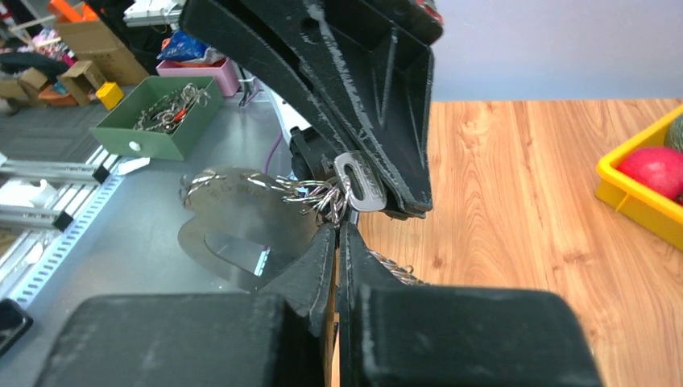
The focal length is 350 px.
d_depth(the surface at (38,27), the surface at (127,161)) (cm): 265.3
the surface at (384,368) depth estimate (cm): 3.0
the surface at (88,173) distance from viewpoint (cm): 65.4
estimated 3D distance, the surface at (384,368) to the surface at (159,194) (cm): 67.1
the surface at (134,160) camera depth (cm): 68.4
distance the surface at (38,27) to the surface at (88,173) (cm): 395.5
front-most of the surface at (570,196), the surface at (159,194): surface at (570,196)
